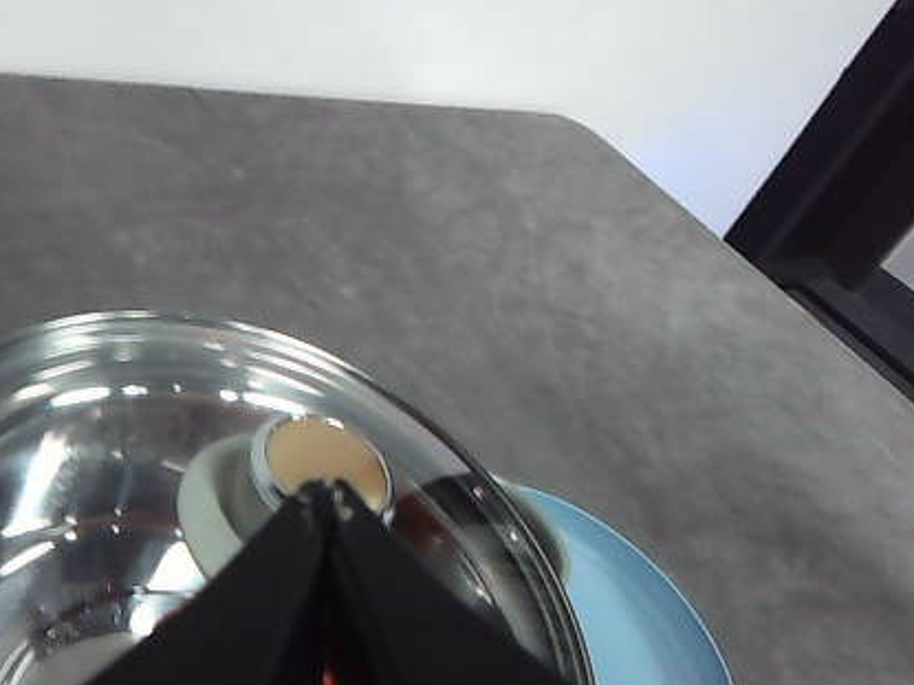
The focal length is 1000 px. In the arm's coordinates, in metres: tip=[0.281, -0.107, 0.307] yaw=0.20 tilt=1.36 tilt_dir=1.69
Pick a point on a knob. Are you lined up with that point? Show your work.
Knob: at (313, 459)
Where the gripper would land if lowered vertically: below the picture
Offset right in the picture ≈ 0.032 m
Offset up in the picture ≈ 0.124 m
Picture right, in the arm's axes = (cos(yaw), sin(yaw)) = (cos(0.20), sin(0.20)) = (0.980, 0.199)
Picture up, in the arm's axes = (-sin(yaw), cos(yaw)) = (-0.199, 0.980)
Move = offset right × picture right + offset up × picture up = 0.032 × (0.980, 0.199) + 0.124 × (-0.199, 0.980) = (0.007, 0.128) m
Goal = tip + move = (0.281, -0.107) + (0.007, 0.128) = (0.288, 0.021) m
Distance to move = √(0.007² + 0.128²) = 0.128 m
Lined up (within 0.02 m)? 0.128 ≥ 0.02, so no
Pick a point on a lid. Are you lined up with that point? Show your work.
Lid: at (45, 512)
Where the gripper would land if lowered vertically: below the picture
Offset right in the picture ≈ -0.039 m
Offset up in the picture ≈ 0.166 m
Picture right, in the arm's axes = (cos(yaw), sin(yaw)) = (cos(0.20), sin(0.20)) = (0.980, 0.199)
Picture up, in the arm's axes = (-sin(yaw), cos(yaw)) = (-0.199, 0.980)
Move = offset right × picture right + offset up × picture up = -0.039 × (0.980, 0.199) + 0.166 × (-0.199, 0.980) = (-0.071, 0.155) m
Goal = tip + move = (0.281, -0.107) + (-0.071, 0.155) = (0.210, 0.048) m
Distance to move = √((-0.071)² + 0.155²) = 0.170 m
Lined up (within 0.02 m)? 0.170 ≥ 0.02, so no
